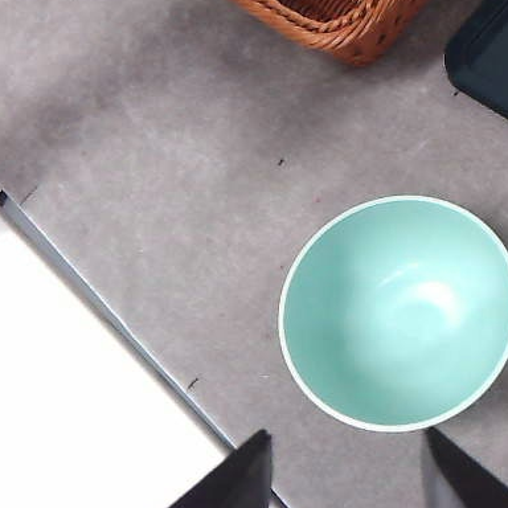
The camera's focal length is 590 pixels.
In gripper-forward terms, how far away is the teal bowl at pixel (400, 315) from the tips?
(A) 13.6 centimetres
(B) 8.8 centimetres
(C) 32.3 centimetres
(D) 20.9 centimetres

D

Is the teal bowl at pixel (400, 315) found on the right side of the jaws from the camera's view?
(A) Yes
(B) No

A

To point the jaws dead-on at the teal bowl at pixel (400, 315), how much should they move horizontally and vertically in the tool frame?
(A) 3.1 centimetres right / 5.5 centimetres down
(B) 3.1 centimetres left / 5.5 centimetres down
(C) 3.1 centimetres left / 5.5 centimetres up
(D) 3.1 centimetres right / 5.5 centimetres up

A

